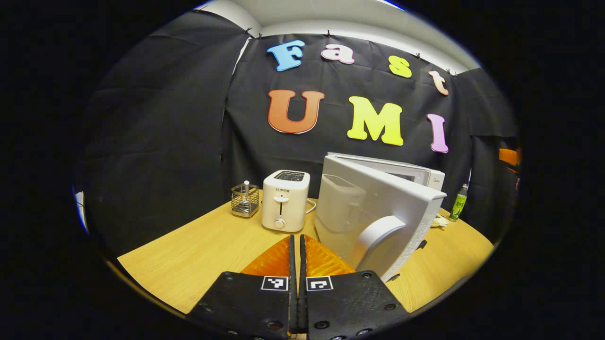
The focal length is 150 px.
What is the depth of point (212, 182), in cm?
77.5
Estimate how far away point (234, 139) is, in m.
0.812
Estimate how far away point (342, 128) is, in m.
0.744
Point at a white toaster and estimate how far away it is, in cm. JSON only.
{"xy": [286, 182], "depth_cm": 38.3}
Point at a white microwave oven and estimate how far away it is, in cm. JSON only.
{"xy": [425, 176], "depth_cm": 34.2}
